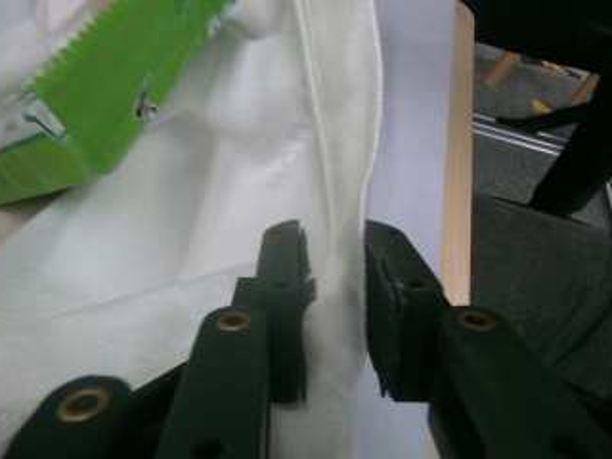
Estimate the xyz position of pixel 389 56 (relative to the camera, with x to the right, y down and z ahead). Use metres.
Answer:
(0.056, -0.117, 0.282)

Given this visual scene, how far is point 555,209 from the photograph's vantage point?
50.2 centimetres

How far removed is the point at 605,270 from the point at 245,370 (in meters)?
0.367

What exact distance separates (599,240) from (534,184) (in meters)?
0.941

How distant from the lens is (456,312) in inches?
2.93

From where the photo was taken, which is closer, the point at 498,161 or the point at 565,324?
the point at 565,324

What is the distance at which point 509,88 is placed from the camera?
4.542ft

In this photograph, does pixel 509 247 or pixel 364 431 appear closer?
pixel 364 431

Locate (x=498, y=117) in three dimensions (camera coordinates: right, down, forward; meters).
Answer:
(0.580, -0.339, 1.276)

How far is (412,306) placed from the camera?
0.075 metres

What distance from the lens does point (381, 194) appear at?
0.227 m

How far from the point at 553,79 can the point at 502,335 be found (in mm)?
1706

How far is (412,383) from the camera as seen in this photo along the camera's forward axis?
3.04 inches

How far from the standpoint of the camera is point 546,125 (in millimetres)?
1241

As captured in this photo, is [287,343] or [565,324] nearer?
[287,343]

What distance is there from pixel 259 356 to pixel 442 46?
30.1cm

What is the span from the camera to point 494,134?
1.251 meters
